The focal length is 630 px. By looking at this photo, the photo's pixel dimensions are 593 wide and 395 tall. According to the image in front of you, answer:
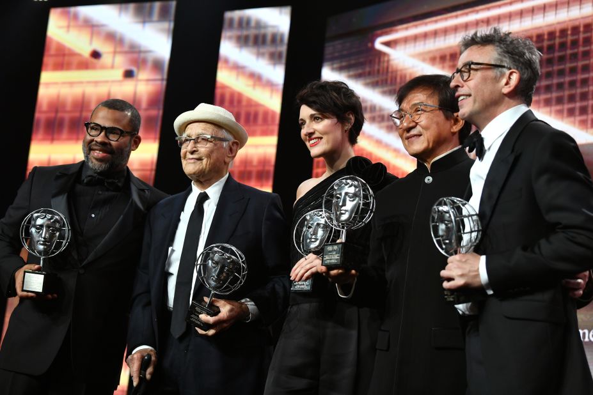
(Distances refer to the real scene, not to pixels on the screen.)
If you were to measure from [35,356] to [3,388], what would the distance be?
0.26 m

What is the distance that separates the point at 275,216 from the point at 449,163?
1058 mm

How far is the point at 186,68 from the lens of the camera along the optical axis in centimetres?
673

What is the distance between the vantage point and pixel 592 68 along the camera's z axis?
4531 millimetres

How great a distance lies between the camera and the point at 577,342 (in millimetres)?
2098

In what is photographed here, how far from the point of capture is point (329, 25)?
6.06 metres

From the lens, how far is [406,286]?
2664 mm

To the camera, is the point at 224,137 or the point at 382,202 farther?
the point at 224,137

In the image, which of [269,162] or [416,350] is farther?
[269,162]

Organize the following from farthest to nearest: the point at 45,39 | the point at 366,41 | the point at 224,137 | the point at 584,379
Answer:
the point at 45,39 → the point at 366,41 → the point at 224,137 → the point at 584,379

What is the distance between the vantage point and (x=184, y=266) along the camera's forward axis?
3252 millimetres

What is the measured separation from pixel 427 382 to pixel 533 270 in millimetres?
685

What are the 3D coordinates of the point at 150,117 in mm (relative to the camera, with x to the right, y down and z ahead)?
(-1533, -844, 6609)

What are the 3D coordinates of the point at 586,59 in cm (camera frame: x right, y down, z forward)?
(210, -100, 455)

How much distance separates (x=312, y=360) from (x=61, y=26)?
18.5ft

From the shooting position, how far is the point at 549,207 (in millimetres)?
2115

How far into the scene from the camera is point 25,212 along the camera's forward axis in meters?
3.68

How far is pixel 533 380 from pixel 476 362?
0.24 metres

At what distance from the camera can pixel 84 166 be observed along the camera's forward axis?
3.91 meters

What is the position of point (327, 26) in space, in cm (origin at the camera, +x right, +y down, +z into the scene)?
(30, -165, 607)

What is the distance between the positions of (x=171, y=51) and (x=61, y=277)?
12.6ft

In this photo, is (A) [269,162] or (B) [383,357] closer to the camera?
(B) [383,357]

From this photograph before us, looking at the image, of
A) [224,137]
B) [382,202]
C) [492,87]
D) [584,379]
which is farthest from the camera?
[224,137]
